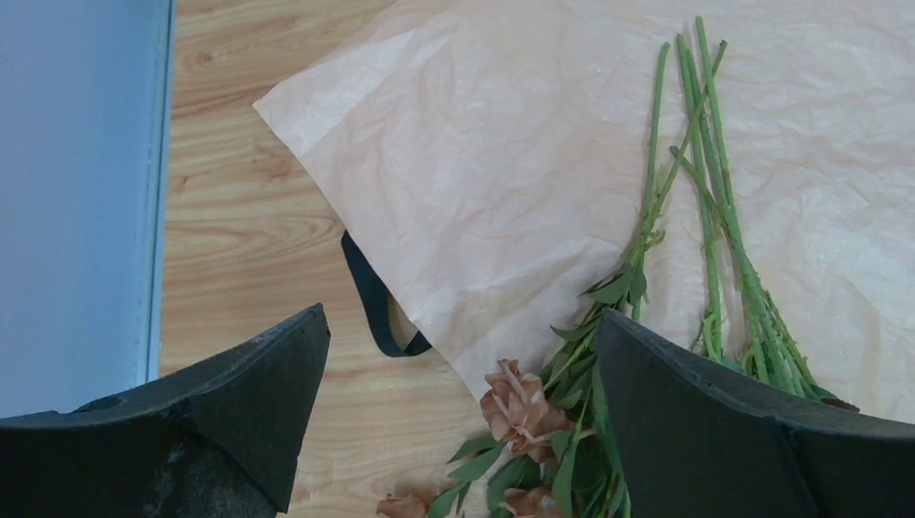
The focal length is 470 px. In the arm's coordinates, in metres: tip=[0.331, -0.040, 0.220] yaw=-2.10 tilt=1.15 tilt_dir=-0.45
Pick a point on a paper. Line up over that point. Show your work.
Paper: pixel (462, 126)
Where the gripper would land: (504, 354)
Gap right in the picture ≈ -0.032 m
Gap up in the picture ≈ 0.180 m
Picture right, in the arm's axes = (cos(yaw), sin(yaw)) = (cos(-2.10), sin(-2.10)) = (-0.505, -0.863)
Picture up, in the arm's axes = (-sin(yaw), cos(yaw)) = (0.863, -0.505)
Move = gap right * picture right + gap up * picture up = -0.032 * (-0.505, -0.863) + 0.180 * (0.863, -0.505) = (0.172, -0.063) m
Goal = tip + move = (0.331, -0.040) + (0.172, -0.063) = (0.503, -0.103) m
Distance to move = sqrt(0.172^2 + (-0.063)^2) = 0.183 m
Lined up before the move (within 0.02 m)? 0.183 >= 0.02, so no
